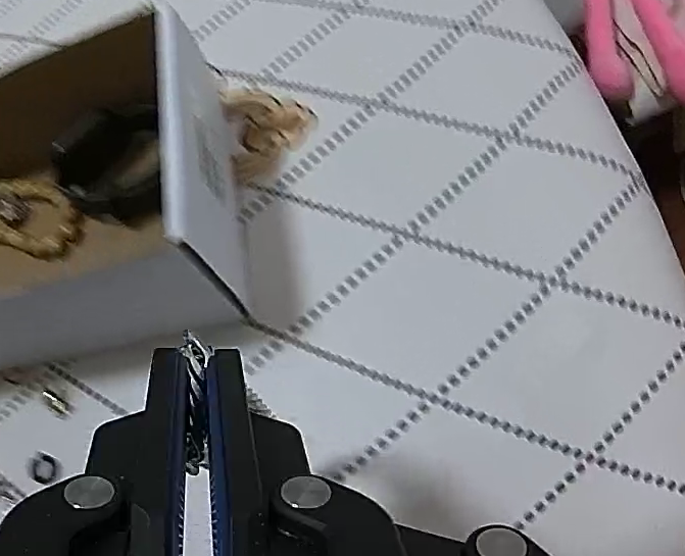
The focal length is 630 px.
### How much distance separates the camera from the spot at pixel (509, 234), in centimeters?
24.6 cm.

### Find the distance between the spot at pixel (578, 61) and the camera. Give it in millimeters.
271 mm.

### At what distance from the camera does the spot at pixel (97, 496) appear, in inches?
2.8 in.

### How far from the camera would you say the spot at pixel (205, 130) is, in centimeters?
24.4 cm.

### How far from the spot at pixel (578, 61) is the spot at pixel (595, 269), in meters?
0.104 m.

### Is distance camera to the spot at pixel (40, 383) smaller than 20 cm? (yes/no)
No.

